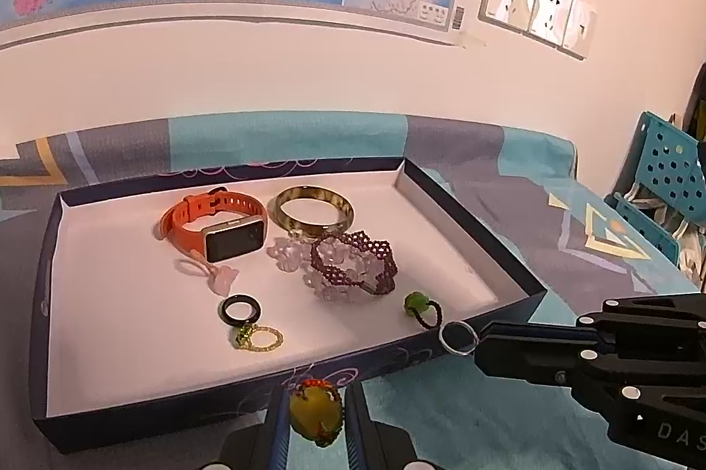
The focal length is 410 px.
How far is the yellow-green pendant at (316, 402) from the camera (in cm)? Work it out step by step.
True size ≈ 2.1 cm
Endpoints: (316, 379), (316, 445)
Size in the image = 445 - 379 = 66 px
Distance = focal length × true size / size in the image = 410 × 2.1 / 66 = 13.0 cm
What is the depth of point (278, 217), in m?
0.294
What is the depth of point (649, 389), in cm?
9.6
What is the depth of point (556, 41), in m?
0.412
